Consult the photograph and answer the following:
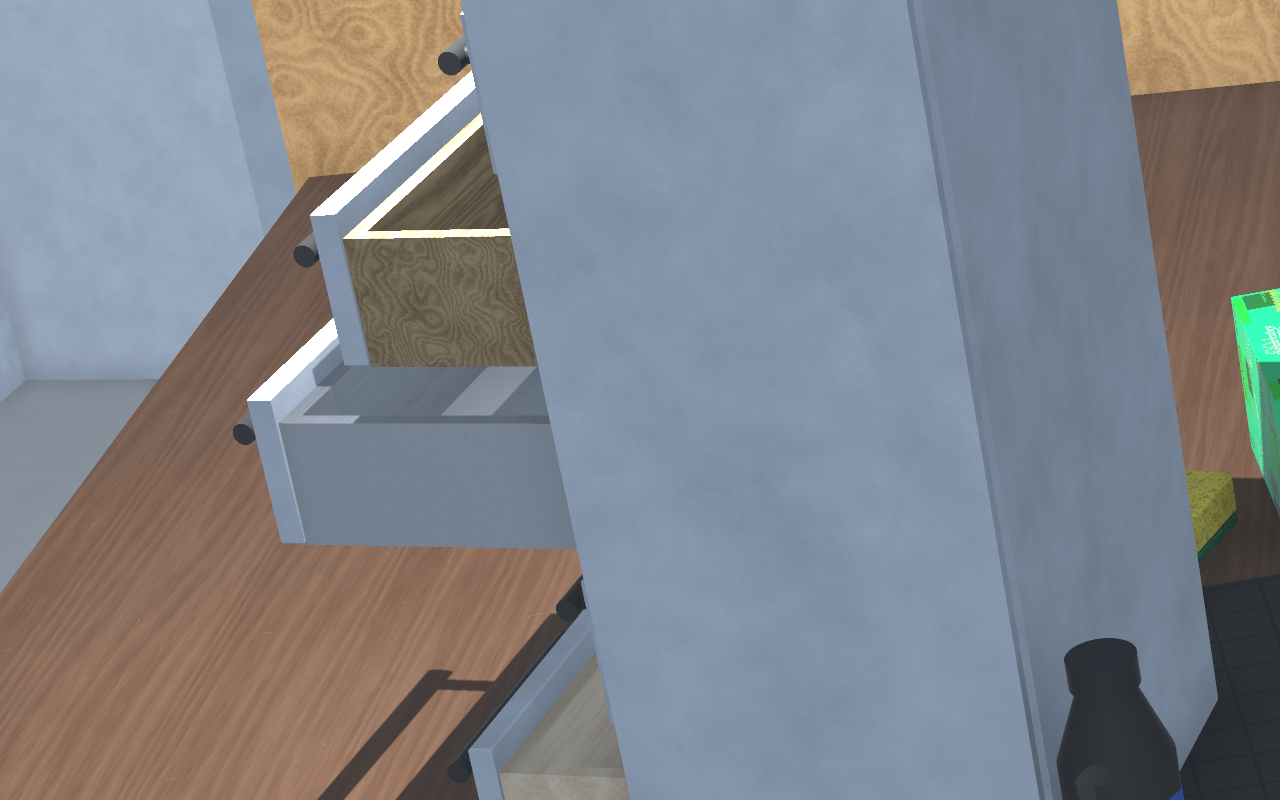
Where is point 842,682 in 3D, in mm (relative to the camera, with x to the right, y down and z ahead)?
(85, 119, 1721)

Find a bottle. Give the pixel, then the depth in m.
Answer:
(1113,730), 1.659 m

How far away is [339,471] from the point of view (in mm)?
1800

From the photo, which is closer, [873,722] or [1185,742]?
[873,722]

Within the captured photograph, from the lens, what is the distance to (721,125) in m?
1.624

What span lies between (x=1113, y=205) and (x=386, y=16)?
1084mm

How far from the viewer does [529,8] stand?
5.363 feet

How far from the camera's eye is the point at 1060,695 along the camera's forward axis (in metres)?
1.722

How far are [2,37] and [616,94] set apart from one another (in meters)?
3.464

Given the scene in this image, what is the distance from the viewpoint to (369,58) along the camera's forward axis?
9.194 ft

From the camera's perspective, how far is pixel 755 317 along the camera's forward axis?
5.439 feet

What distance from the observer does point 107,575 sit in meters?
2.298

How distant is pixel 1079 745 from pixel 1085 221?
234mm

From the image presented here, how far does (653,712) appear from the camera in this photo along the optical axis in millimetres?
1766

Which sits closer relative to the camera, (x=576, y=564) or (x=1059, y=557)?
(x=1059, y=557)

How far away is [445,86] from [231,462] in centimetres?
47.4

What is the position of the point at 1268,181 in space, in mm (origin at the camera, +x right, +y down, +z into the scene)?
(388, -135, 2515)

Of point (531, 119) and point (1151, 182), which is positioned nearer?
point (531, 119)
